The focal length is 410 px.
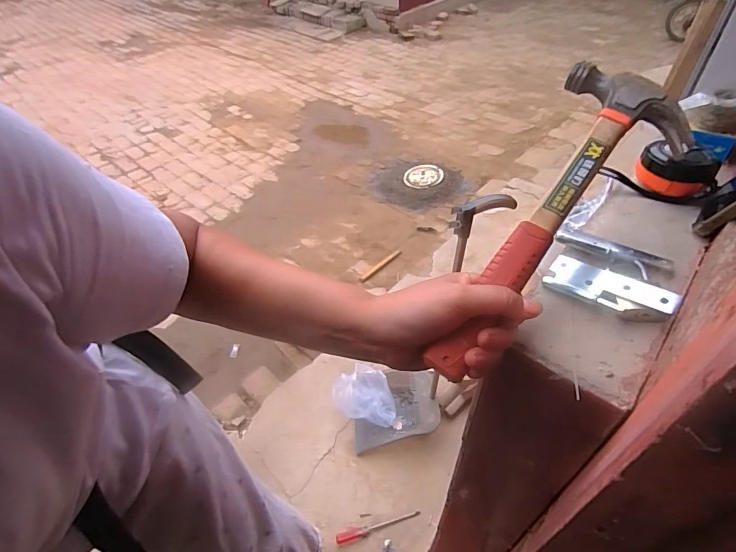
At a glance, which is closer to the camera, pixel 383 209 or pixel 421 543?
pixel 421 543

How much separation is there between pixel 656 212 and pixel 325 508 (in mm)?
1139

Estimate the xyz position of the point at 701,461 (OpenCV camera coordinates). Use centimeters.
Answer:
(14.0, 7.8, 17.3)

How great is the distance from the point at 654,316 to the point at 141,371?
1.689 ft

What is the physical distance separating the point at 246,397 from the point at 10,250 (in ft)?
5.533

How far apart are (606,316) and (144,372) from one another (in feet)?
1.589

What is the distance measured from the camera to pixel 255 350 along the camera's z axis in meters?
2.005

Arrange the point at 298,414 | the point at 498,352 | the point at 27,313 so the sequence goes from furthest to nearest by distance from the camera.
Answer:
the point at 298,414 → the point at 498,352 → the point at 27,313

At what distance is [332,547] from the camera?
111.2 centimetres

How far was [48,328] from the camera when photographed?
0.207 meters

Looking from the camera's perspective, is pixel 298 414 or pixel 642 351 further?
pixel 298 414

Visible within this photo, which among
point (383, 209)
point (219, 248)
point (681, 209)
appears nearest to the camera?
point (219, 248)

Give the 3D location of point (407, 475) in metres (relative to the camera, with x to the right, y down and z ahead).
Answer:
(0.120, 0.598, 1.242)

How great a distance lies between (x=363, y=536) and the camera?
1.131 m

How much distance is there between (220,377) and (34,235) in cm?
177.2

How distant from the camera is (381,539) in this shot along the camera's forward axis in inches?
44.11

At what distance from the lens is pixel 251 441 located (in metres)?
1.360

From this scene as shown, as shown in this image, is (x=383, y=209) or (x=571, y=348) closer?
(x=571, y=348)

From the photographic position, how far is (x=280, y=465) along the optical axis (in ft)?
4.203

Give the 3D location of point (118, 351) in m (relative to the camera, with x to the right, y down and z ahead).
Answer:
(-0.276, 0.084, 0.459)

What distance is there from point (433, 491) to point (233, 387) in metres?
0.978

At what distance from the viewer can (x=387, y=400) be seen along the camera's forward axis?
134.3cm

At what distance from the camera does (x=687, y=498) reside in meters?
0.194
